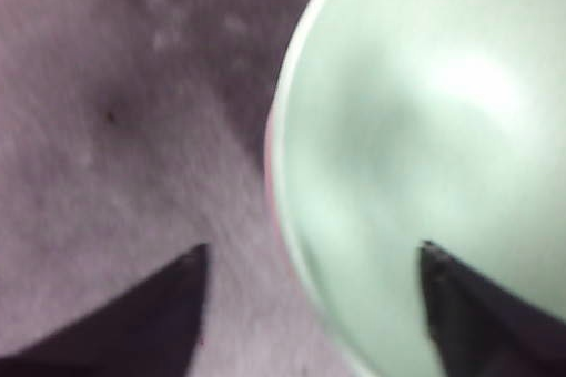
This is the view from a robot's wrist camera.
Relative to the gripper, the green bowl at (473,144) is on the right.
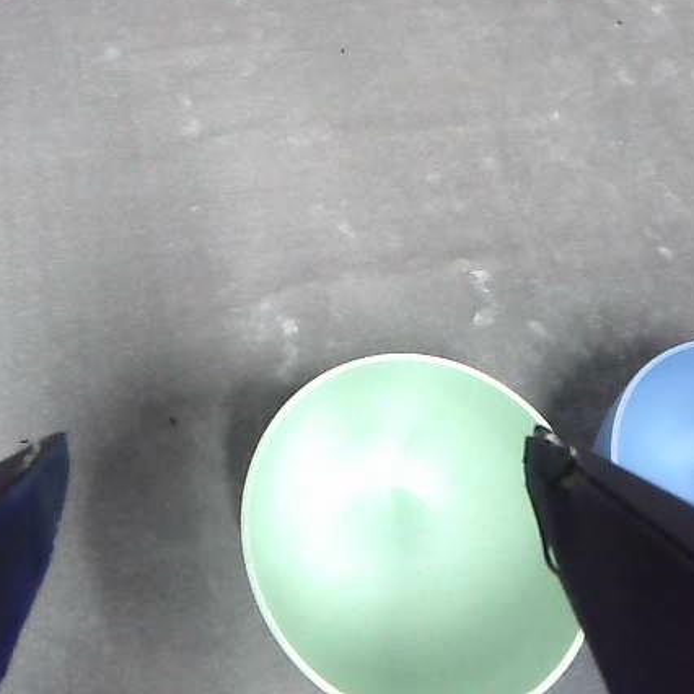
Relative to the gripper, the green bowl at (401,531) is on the right.
